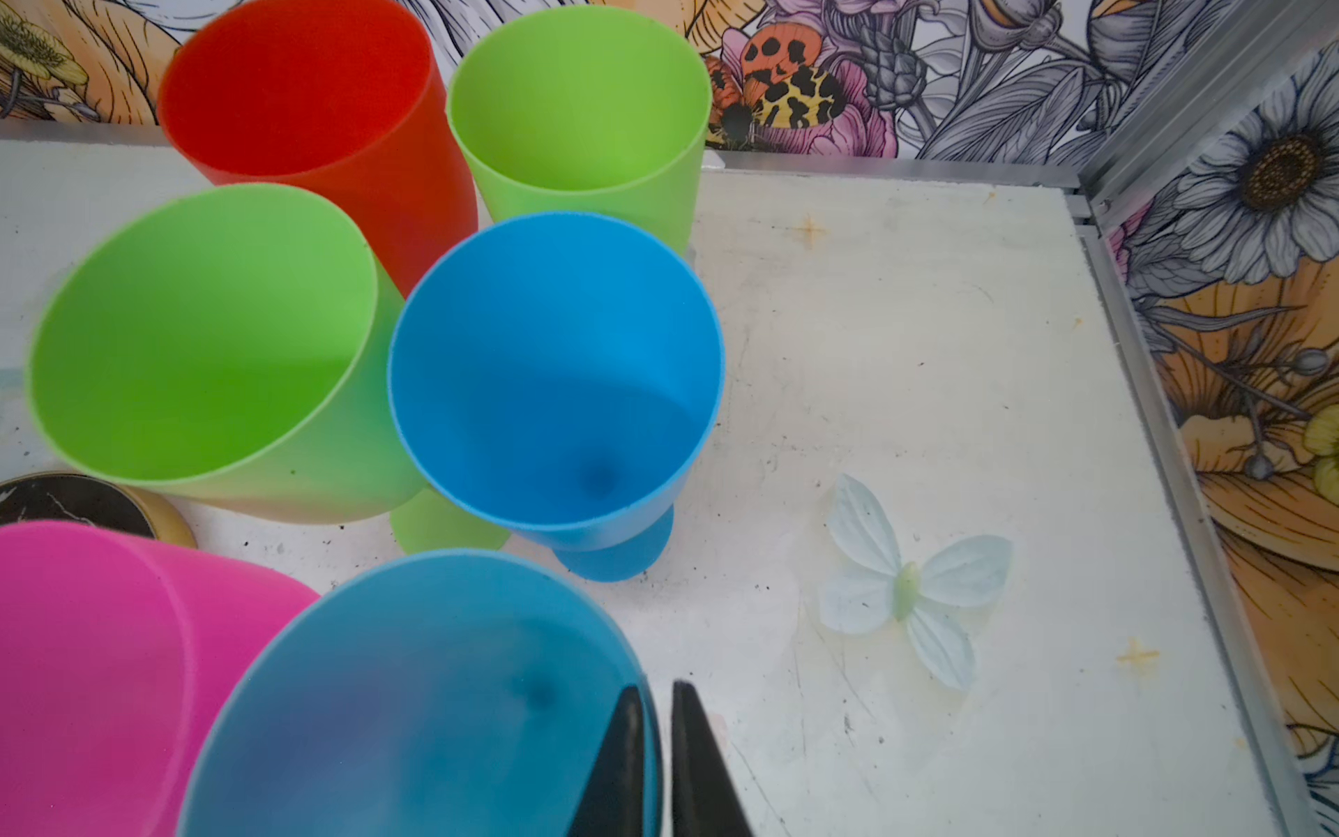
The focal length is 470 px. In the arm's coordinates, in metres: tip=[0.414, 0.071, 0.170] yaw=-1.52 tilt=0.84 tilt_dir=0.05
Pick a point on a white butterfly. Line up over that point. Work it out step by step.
White butterfly: at (881, 591)
Going straight down, the gripper lands at: (651, 666)
Gap right in the image ≈ 0.128 m
Gap up in the image ≈ 0.035 m
Image right, in the arm's axes = (cos(yaw), sin(yaw)) = (cos(-1.52), sin(-1.52)) = (0.051, -0.999)
Image up, in the arm's axes = (-sin(yaw), cos(yaw)) = (0.999, 0.051)
Move = gap right * image right + gap up * image up = 0.128 * (0.051, -0.999) + 0.035 * (0.999, 0.051) = (0.041, -0.126) m
Target = tip + move = (0.414, 0.071) + (0.041, -0.126) = (0.455, -0.055) m
Length of the move = sqrt(0.041^2 + (-0.126)^2) = 0.133 m
Lined up before moving (within 0.02 m)? 0.133 >= 0.02, so no
